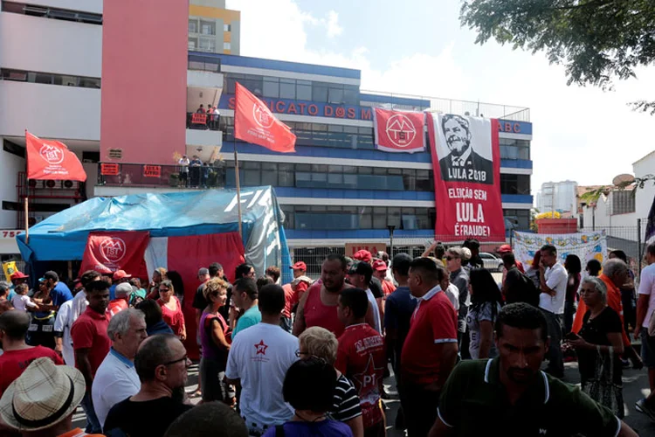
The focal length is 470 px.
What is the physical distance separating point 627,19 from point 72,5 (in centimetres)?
2271

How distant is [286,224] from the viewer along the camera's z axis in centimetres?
3581

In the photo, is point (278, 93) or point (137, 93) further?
point (278, 93)

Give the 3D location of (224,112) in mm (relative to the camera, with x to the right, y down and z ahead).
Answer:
(-7479, -7734, 34406)

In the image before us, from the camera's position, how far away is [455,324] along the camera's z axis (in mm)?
3771

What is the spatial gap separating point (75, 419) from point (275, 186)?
30733 millimetres

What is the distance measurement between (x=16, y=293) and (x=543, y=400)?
8784 millimetres

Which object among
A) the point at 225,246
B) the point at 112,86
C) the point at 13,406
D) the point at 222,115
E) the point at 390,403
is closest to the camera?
the point at 13,406

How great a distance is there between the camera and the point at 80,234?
35.0 ft

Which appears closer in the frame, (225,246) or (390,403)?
(390,403)

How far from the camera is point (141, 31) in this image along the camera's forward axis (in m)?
22.7

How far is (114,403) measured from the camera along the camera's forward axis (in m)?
2.99

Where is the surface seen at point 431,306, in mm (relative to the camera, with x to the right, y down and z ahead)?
(823, 692, 3721)

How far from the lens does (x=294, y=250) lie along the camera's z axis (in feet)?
69.0

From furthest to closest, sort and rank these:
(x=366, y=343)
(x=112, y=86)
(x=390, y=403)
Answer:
1. (x=112, y=86)
2. (x=390, y=403)
3. (x=366, y=343)

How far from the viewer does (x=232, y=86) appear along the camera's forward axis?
116 feet

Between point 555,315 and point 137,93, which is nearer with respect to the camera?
point 555,315

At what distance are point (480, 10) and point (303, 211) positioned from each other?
2877 centimetres

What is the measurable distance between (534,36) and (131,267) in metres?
9.64

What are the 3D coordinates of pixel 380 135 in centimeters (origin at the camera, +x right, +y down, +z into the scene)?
(410, -640, 3662)

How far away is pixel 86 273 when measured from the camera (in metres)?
5.60

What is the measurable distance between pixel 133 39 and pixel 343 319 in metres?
23.1

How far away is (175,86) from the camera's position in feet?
75.4
